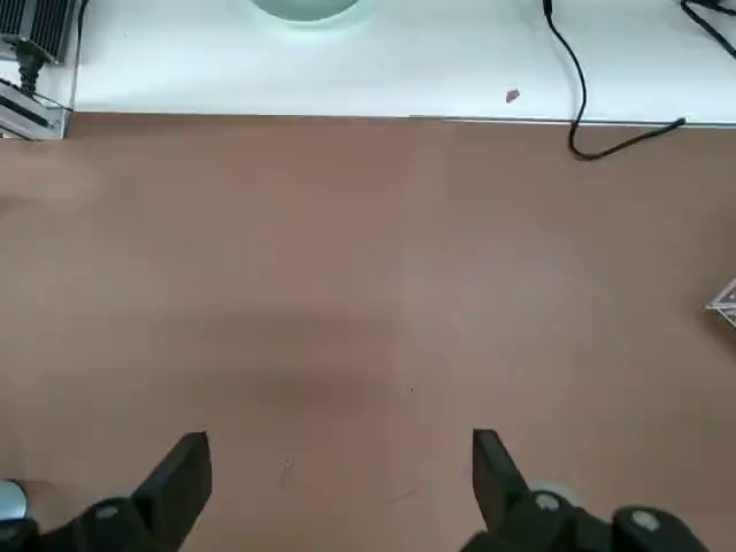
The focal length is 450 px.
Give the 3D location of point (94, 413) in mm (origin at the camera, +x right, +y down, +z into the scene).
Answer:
(-314, 155, 505)

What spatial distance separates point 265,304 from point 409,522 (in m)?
0.284

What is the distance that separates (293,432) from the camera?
48.8 centimetres

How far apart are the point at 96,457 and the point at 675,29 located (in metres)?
0.810

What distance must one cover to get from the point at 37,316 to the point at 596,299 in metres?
0.634

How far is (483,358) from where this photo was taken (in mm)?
480

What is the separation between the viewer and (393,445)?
1.575 feet

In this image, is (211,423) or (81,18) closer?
(211,423)

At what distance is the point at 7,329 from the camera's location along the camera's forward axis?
51.8 cm

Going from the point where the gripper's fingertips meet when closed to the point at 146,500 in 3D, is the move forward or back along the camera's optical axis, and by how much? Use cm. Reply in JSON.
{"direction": "back", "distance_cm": 5.0}

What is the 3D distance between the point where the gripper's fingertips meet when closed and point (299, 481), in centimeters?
37.5

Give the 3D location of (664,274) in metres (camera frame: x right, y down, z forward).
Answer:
(0.316, -0.004, 0.474)

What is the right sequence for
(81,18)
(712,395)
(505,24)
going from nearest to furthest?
1. (712,395)
2. (505,24)
3. (81,18)

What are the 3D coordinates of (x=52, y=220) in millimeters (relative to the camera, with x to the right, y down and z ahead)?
(-376, -69, 523)

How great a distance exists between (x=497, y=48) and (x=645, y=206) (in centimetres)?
24.2

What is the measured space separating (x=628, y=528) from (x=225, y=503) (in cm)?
49.4

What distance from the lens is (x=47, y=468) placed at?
19.85 inches

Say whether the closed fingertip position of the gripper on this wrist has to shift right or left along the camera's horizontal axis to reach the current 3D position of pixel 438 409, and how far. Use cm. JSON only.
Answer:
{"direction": "right", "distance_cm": 8.3}

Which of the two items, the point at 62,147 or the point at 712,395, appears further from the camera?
the point at 62,147

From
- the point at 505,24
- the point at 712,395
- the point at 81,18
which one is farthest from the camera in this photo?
the point at 81,18

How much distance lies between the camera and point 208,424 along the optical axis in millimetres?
495

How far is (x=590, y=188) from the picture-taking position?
48.5 cm

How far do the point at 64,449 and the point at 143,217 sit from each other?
279 millimetres

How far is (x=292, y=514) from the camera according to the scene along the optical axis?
48.3cm

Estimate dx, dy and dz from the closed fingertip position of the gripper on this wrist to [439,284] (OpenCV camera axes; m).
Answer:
(0.085, -0.047, 0.333)

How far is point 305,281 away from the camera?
498mm
